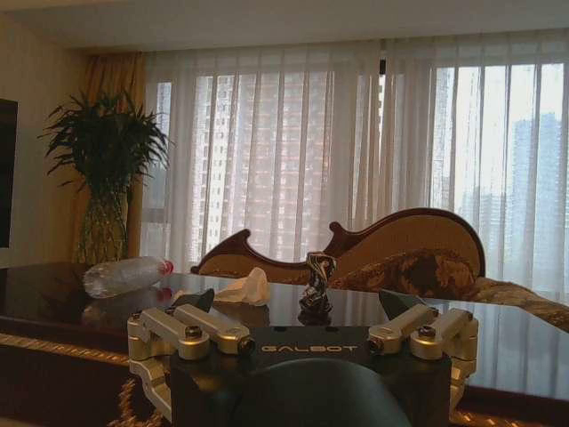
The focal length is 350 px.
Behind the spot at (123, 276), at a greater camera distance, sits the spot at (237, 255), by 153 centimeters.
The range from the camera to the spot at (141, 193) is 293 centimeters.
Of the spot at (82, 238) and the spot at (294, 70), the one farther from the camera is the spot at (294, 70).
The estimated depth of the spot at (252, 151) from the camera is 278 centimeters.
